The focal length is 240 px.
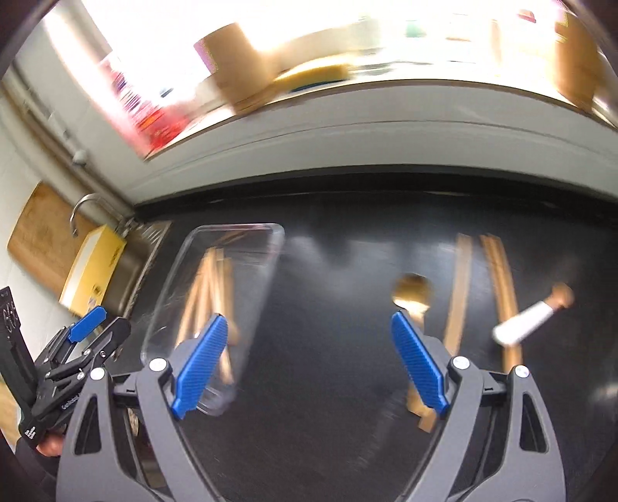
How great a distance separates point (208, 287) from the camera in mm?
373

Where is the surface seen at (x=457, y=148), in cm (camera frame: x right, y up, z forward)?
(20.2, 14.5, 25.6)

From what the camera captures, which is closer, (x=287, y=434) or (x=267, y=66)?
(x=287, y=434)

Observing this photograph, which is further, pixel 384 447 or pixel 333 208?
pixel 333 208

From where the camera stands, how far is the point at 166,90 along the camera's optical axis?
31.0 centimetres

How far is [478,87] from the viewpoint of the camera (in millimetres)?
170

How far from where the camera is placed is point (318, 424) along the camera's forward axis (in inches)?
8.57

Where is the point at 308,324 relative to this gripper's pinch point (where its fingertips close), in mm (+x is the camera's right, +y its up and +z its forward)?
(-3, -52, 160)

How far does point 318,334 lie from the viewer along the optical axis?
0.278 metres

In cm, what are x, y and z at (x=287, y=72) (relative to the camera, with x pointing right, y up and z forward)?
(-3.2, 25.4, 26.0)

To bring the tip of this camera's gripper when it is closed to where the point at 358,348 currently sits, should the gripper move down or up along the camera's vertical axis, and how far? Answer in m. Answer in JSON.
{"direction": "down", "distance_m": 0.071}

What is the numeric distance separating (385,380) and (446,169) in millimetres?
291

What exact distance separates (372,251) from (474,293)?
5.77 inches

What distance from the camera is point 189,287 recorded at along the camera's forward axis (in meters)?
0.392

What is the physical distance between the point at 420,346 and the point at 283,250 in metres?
0.299

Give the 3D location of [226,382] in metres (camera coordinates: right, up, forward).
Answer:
(-0.115, -0.177, 0.277)

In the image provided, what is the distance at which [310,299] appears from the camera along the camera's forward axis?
0.307 metres

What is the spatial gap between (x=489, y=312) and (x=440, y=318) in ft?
0.210

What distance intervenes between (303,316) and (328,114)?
27.1 cm

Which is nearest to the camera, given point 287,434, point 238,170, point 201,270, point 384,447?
point 384,447

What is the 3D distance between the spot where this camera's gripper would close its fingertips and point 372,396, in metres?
0.161

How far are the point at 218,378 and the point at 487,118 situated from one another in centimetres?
50.2

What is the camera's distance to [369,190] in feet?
1.202

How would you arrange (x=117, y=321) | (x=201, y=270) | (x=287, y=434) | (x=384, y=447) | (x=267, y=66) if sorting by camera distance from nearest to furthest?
(x=117, y=321)
(x=384, y=447)
(x=287, y=434)
(x=267, y=66)
(x=201, y=270)

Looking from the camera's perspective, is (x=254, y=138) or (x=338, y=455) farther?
(x=254, y=138)

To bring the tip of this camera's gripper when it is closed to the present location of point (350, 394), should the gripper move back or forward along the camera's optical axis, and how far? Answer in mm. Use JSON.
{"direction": "forward", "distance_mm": 97}

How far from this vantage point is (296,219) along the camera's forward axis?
0.392 meters
